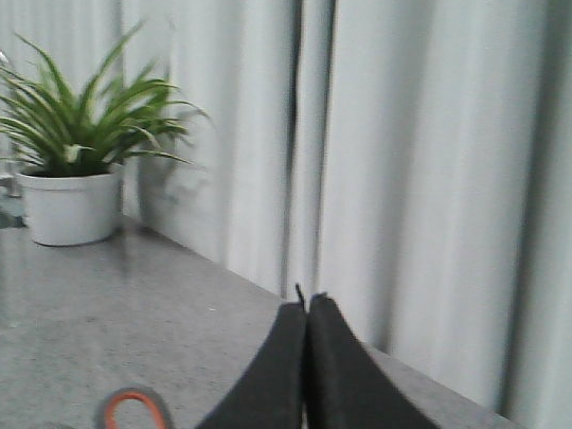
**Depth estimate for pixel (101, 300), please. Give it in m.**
The range from the camera to pixel (101, 300) is 0.746 m.

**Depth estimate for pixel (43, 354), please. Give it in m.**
The range from the camera to pixel (43, 354) is 0.606 m.

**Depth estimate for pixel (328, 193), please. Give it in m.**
The range from the camera to pixel (328, 193) is 0.659 m.

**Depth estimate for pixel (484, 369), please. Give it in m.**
The range from the camera to pixel (484, 369) is 0.533 m.

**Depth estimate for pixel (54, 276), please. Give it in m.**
The range from the camera to pixel (54, 276) is 0.830 m.

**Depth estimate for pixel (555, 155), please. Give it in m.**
The range from the camera to pixel (555, 155) is 0.470 m.

